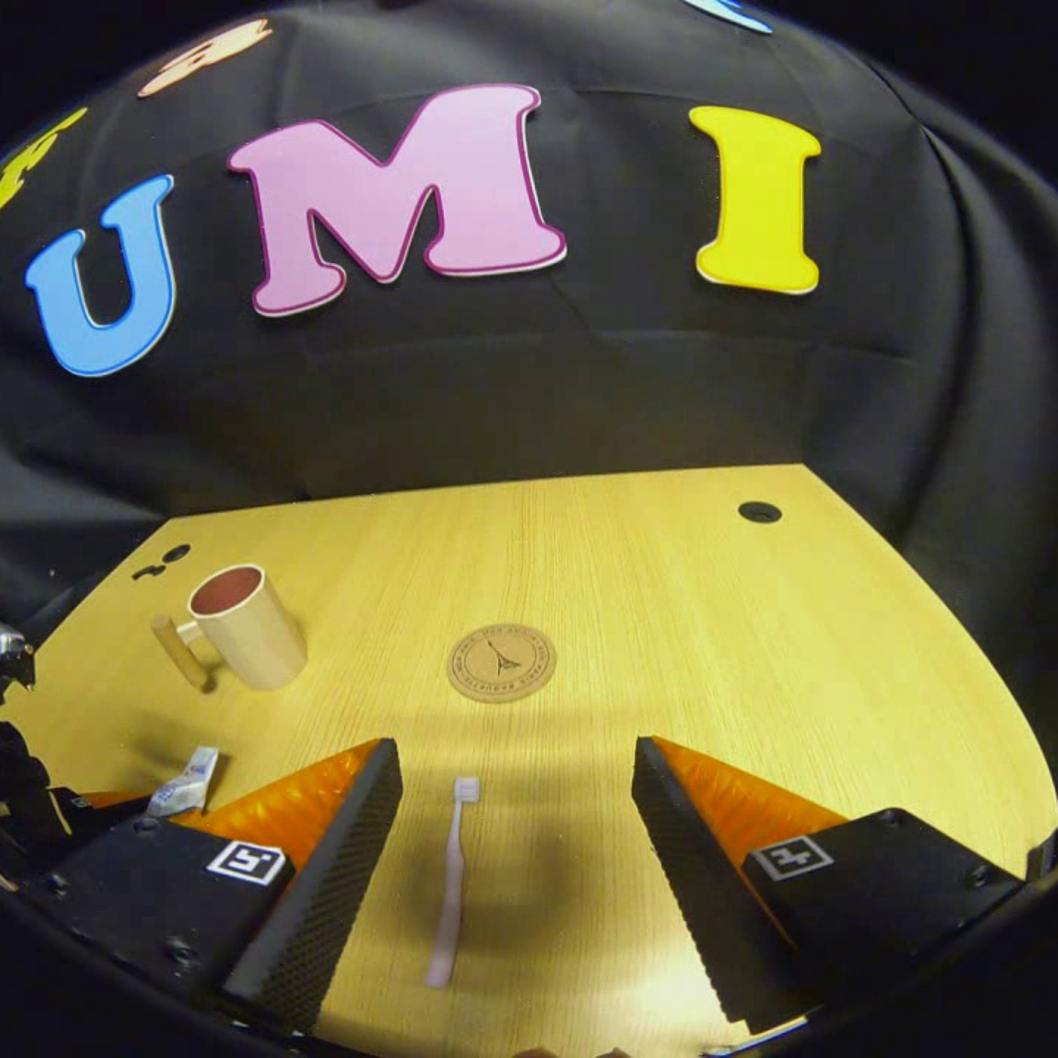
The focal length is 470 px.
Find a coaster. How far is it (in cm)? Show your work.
Pixel: (501, 663)
Endpoints: (449, 674), (554, 653)
Apparent span = sqrt((554 - 449)^2 + (674 - 653)^2) = 107 px
True span ≈ 8.6 cm
Depth = focal length * true span / apparent span = 470 * 8.6 / 107 = 37.8 cm
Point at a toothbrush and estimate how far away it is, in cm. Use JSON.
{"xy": [451, 882], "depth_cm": 20.6}
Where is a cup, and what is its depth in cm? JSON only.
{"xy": [246, 629], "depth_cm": 32.6}
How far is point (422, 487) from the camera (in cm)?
63.6
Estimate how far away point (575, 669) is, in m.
0.350
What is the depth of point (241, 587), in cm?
36.5
